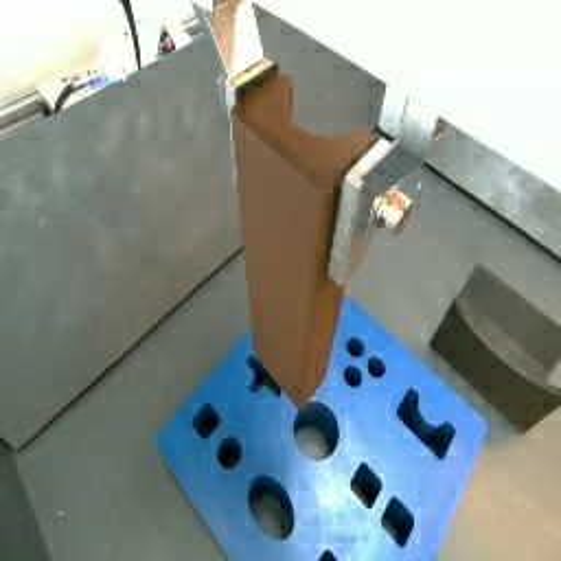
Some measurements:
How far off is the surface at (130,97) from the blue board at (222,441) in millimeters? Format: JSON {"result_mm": 306}
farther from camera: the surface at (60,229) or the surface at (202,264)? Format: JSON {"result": "surface at (202,264)"}
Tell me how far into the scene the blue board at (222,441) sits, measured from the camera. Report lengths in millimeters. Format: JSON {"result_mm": 320}
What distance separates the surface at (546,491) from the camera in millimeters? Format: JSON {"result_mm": 349}
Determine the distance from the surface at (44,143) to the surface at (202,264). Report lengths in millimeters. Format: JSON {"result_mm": 197}
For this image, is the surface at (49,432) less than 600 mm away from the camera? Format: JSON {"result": true}
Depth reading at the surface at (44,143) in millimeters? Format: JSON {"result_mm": 342}
